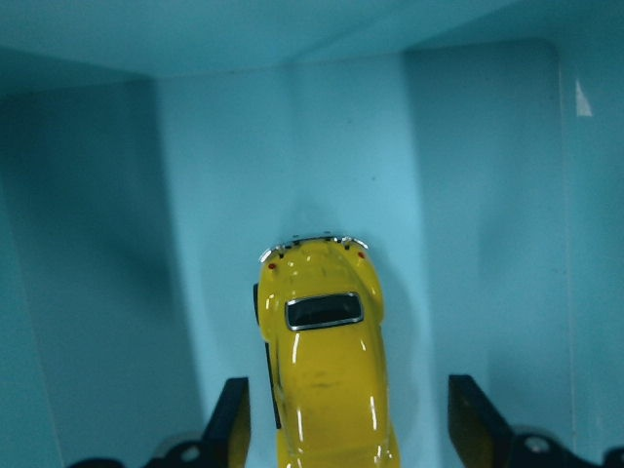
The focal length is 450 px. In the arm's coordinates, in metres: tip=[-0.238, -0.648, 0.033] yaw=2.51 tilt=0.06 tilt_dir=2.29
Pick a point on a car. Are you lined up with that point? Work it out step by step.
Car: pixel (317, 292)
Spot straight below the gripper: (348, 400)
Gap right in the picture ≈ -0.011 m
Gap up in the picture ≈ 0.040 m
Picture right, in the arm's axes = (cos(yaw), sin(yaw)) = (cos(2.51), sin(2.51)) = (-0.807, 0.590)
Picture up, in the arm's axes = (-sin(yaw), cos(yaw)) = (-0.590, -0.807)
Move = gap right * picture right + gap up * picture up = -0.011 * (-0.807, 0.590) + 0.040 * (-0.590, -0.807) = (-0.015, -0.039) m
New position = tip + move = (-0.238, -0.648) + (-0.015, -0.039) = (-0.253, -0.687) m
Distance to move = sqrt((-0.015)^2 + (-0.039)^2) = 0.042 m
Lined up (within 0.02 m)? 0.042 >= 0.02, so no
